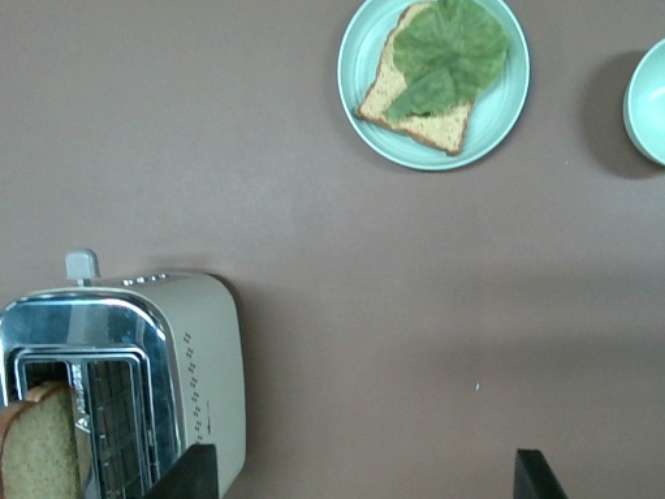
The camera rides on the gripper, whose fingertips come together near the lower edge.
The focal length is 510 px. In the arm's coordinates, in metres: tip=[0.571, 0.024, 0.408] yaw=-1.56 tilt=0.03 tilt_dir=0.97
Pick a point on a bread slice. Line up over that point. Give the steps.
Bread slice: at (31, 485)
Where the gripper would land: (399, 315)
Offset right in the image ≈ -0.284 m
Offset up in the image ≈ -0.104 m
Image right, in the arm's axes = (cos(yaw), sin(yaw)) = (cos(-1.56), sin(-1.56)) = (0.011, -1.000)
Image up, in the arm's axes = (-sin(yaw), cos(yaw)) = (1.000, 0.011)
Move = offset right · image right + offset up · image up = -0.284 · (0.011, -1.000) + (-0.104) · (1.000, 0.011) = (-0.107, 0.283) m
New position = tip + move = (0.571, 0.024) + (-0.107, 0.283) = (0.464, 0.307) m
Length of the move = √((-0.107)² + 0.283²) = 0.303 m
Lined up to begin with (within 0.02 m)? 0.303 ≥ 0.02, so no
